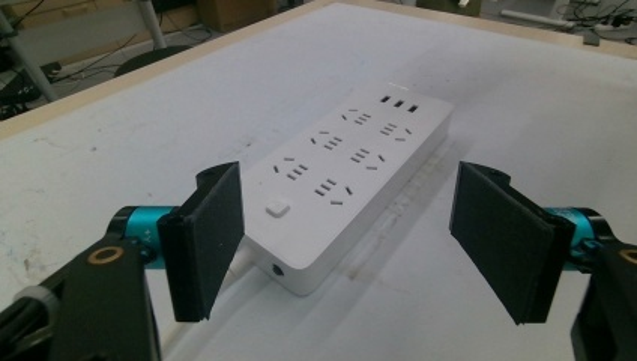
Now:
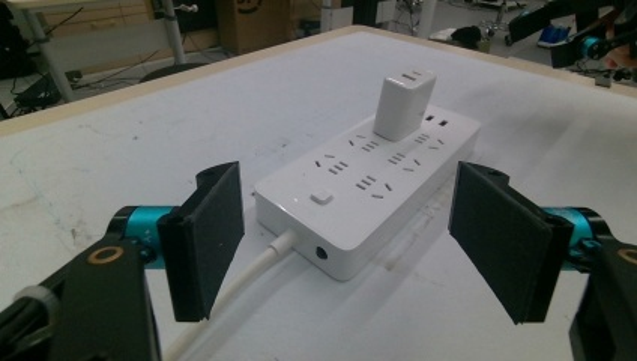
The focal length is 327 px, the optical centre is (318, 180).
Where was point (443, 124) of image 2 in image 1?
[413, 109]
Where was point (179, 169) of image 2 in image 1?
[138, 181]
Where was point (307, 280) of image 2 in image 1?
[266, 297]
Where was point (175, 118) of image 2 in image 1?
[135, 122]
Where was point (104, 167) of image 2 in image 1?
[60, 186]
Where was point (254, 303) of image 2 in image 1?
[211, 327]
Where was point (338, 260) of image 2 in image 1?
[295, 277]
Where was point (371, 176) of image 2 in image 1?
[332, 179]
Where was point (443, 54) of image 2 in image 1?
[422, 23]
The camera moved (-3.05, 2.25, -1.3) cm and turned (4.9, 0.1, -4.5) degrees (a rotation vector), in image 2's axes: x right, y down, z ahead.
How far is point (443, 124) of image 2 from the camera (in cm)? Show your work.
Same point in image 1: (413, 109)
Lens distortion: small
Without the rotation = (413, 109) rotated by (-4.9, -0.1, 4.5) degrees = (415, 145)
Parallax in x = 415 - 443 = -28 px
Pixels from centre = 415 - 318 = 97 px
Depth = (focal length * move right - pixels from centre * move ahead) / parallax = (327 * (-3.05) - 97 * (-1.3)) / (-28) = (-997.35 - (-126.1)) / (-28) = -871.25 / (-28) = 31.1 cm
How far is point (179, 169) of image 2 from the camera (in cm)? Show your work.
Same point in image 1: (138, 181)
Lens distortion: small
Without the rotation = (138, 181) rotated by (-4.9, -0.1, 4.5) degrees = (136, 195)
Parallax in x = 136 - 179 = -43 px
Pixels from centre = 136 - 318 = -182 px
Depth = (focal length * move right - pixels from centre * move ahead) / parallax = (327 * (-3.05) - (-182) * (-1.3)) / (-43) = (-997.35 - 236.6) / (-43) = -1233.95 / (-43) = 28.7 cm
